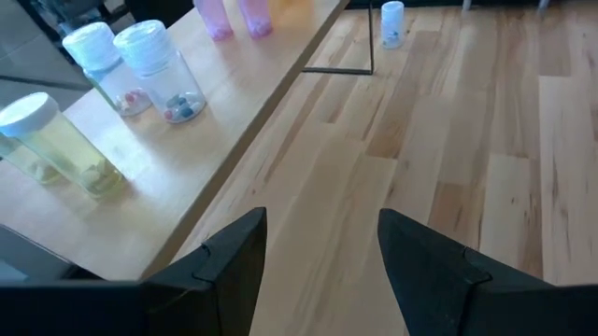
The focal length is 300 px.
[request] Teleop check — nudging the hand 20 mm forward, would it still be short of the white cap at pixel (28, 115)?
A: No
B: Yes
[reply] B
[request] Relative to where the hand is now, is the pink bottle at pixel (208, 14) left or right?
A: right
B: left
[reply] B
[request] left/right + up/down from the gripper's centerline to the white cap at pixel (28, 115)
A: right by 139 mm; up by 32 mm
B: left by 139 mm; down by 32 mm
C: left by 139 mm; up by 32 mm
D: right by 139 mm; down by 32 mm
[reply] C
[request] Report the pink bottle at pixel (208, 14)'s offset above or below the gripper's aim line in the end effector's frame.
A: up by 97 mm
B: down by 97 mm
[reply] A
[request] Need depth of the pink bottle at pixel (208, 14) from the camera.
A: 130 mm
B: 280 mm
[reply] B
